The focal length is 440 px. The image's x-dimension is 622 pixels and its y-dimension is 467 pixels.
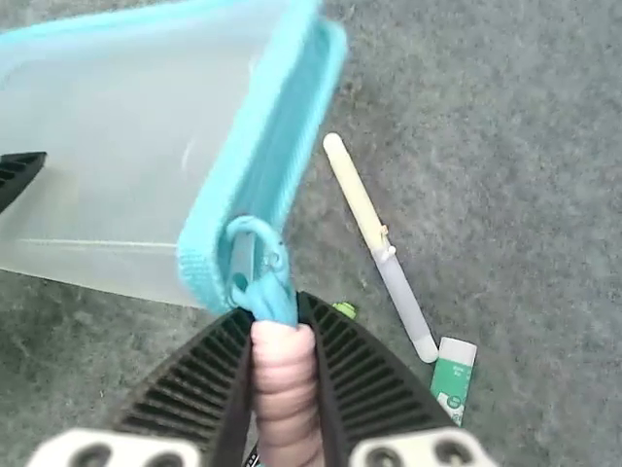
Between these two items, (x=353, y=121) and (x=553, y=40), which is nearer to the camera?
(x=353, y=121)

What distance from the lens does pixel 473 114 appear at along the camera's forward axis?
0.961 feet

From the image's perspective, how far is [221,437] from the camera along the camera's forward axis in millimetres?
82

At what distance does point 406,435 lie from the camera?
80 mm

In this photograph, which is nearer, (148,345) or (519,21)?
(148,345)

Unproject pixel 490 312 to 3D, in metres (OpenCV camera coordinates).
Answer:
(0.104, 0.048, 0.269)

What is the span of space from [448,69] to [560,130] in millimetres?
88

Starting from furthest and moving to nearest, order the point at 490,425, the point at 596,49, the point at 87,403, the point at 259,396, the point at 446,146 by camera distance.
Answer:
the point at 596,49, the point at 446,146, the point at 490,425, the point at 87,403, the point at 259,396

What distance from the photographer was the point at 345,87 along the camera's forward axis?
28.1 cm

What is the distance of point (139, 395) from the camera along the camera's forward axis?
0.288ft

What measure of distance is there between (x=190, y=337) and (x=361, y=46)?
21.0 cm

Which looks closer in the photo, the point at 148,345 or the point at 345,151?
the point at 148,345

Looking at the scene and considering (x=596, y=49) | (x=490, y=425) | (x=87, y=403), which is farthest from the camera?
(x=596, y=49)

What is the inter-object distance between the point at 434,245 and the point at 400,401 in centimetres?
19.2

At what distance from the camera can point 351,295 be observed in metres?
0.257

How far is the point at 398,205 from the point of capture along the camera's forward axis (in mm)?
272

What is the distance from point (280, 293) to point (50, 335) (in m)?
0.176

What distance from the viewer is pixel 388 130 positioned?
280 mm

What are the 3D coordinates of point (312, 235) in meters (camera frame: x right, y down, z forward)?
(-0.005, 0.001, 0.259)

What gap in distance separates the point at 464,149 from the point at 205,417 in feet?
0.819

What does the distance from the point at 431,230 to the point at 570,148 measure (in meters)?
0.119

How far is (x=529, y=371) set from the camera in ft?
0.872

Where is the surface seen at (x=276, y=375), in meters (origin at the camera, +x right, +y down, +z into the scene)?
(-0.011, 0.035, 0.107)
